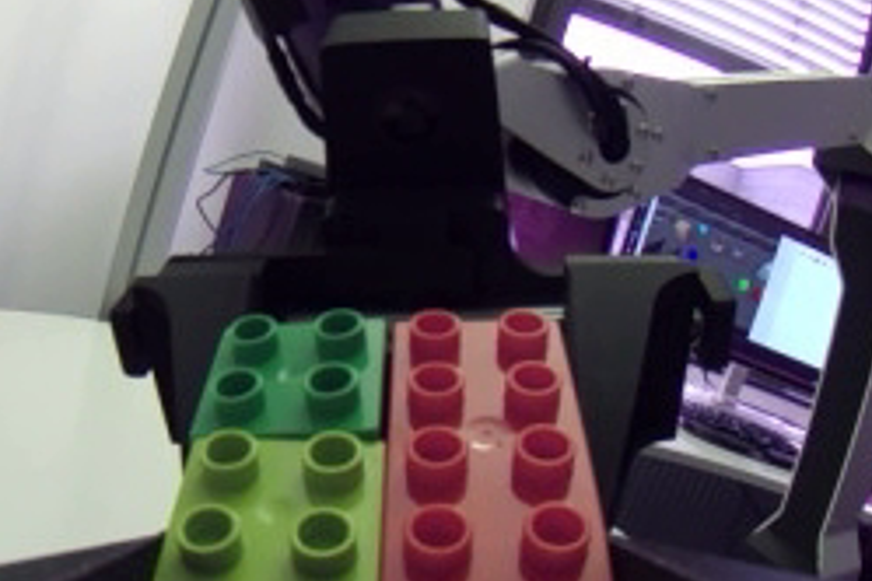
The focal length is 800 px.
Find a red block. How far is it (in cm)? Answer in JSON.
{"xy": [492, 565], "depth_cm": 10.7}
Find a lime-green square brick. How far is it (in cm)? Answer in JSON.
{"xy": [264, 579], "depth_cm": 10.7}
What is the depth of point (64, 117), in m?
1.089
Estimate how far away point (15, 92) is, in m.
0.949
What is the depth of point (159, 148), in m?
0.987
